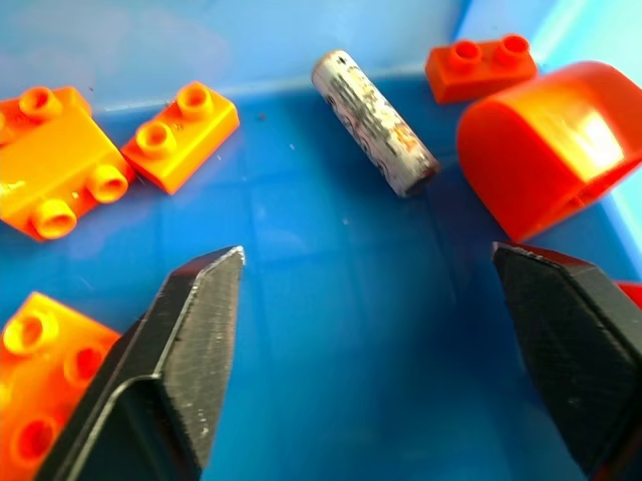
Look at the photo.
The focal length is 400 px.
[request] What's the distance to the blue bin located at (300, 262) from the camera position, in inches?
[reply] Approx. 4.3 in.
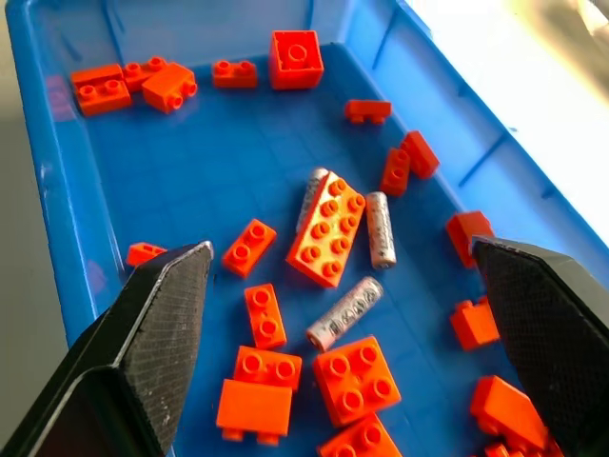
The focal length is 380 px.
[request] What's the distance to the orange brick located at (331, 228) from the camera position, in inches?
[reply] Approx. 8.1 in.
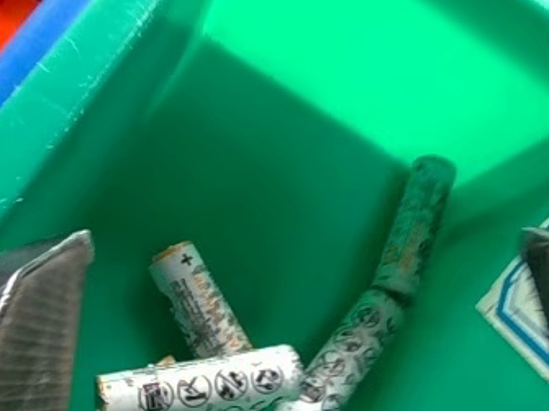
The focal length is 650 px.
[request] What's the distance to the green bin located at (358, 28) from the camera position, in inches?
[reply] Approx. 7.1 in.
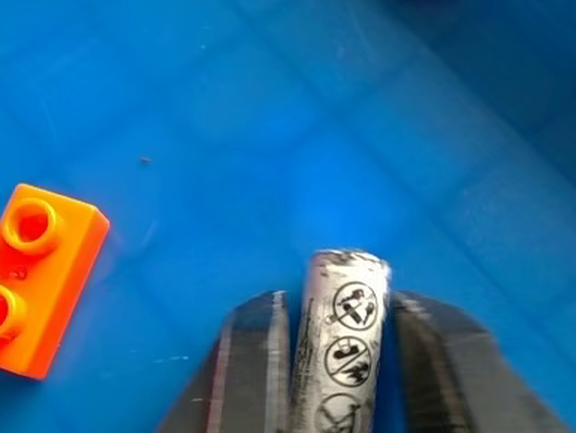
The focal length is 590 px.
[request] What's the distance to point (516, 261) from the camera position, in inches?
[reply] Approx. 4.2 in.
